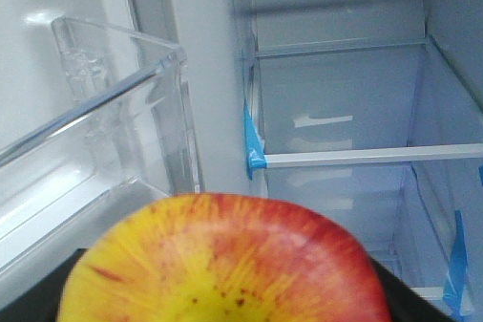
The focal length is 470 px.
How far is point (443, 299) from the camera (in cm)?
71.8
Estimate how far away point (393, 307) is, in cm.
8.7
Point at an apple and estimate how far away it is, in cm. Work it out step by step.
Location: (226, 315)
Opposite edges: (60, 302), (385, 302)
Size in the image = 385 - 60 = 325 px
Actual size ≈ 5.8 cm
Distance = focal length * actual size / size in the image = 470 * 5.8 / 325 = 8.4 cm
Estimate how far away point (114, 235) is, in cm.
9.0
